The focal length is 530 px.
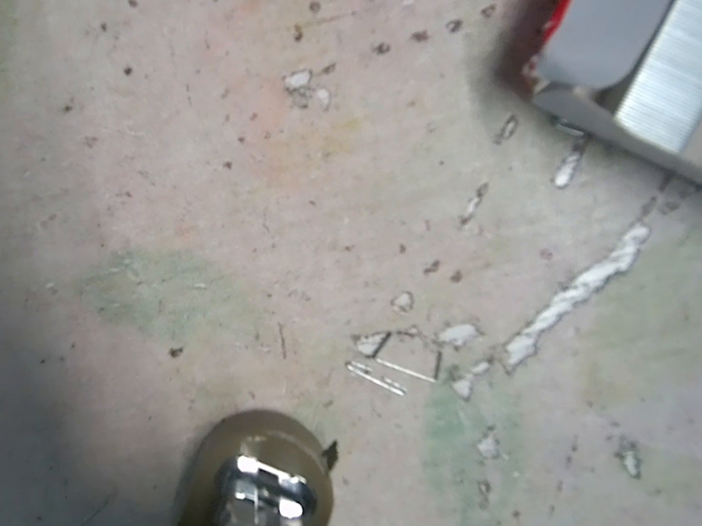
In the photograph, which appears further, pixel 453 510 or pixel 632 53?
pixel 453 510

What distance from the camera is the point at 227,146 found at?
0.305 ft

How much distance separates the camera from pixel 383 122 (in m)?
0.096

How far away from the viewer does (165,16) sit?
0.287 feet

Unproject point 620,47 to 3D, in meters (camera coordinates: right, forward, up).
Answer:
(0.038, 0.088, 0.029)

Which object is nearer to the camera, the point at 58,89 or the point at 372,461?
the point at 58,89

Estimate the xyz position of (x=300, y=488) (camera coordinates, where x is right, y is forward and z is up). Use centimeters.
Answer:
(-1.0, 9.7, -3.9)

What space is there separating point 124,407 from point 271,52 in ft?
0.228

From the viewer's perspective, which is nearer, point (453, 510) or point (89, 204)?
point (89, 204)

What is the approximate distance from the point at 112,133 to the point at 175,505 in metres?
0.071

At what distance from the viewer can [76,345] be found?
9.6cm

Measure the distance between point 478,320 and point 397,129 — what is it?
36mm

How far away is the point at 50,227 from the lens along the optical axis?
0.299 ft

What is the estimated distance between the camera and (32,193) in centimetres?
8.9

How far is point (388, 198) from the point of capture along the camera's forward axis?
0.099 m

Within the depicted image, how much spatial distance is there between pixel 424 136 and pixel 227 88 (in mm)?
36

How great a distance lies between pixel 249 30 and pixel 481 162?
46 millimetres

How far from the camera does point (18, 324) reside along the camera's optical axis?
94 millimetres

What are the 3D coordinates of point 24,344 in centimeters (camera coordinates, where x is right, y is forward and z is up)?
(-6.5, 9.4, -1.5)

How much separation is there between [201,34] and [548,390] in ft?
0.291

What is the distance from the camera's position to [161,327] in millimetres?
98
